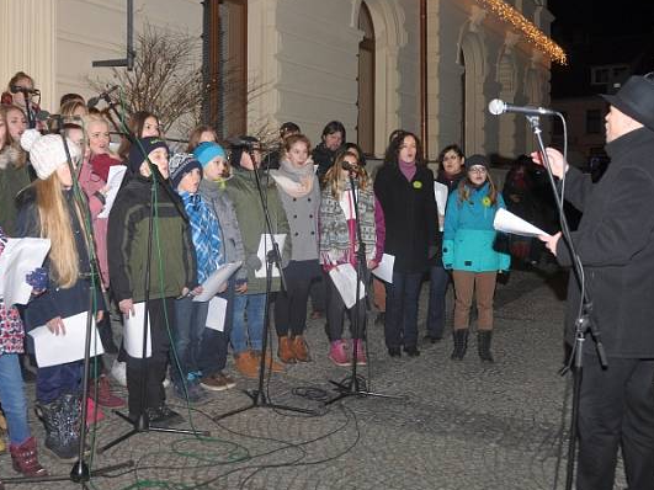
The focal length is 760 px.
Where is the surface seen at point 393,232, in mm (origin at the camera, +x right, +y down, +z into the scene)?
(650, -127, 7371)

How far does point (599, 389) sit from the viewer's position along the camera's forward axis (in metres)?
3.59

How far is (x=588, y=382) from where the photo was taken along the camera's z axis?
11.9 ft

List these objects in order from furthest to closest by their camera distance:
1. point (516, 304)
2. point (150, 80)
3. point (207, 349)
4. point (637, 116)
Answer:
point (516, 304) → point (150, 80) → point (207, 349) → point (637, 116)

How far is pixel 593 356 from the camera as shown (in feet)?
11.8

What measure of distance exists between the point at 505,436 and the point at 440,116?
44.7ft

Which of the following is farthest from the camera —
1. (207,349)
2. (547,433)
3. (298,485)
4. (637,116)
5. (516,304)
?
(516,304)

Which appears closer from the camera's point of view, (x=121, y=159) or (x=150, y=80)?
(x=121, y=159)

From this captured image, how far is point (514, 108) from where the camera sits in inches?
126

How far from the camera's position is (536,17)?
88.8ft

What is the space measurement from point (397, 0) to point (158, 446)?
13.4 metres

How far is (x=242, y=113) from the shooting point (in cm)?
1183

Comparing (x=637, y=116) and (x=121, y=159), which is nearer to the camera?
(x=637, y=116)

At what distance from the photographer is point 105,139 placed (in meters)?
6.47

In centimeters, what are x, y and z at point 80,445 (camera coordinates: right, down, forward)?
(-138, 112, 429)

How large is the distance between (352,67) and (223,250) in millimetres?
8918

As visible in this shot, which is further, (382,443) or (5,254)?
(382,443)

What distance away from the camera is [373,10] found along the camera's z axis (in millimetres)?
16165

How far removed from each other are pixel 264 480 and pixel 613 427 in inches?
75.3

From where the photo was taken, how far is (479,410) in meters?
5.64

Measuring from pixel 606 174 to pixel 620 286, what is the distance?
21.3 inches

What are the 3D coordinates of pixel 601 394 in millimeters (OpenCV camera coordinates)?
(1309, 713, 3586)

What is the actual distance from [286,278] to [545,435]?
282 cm
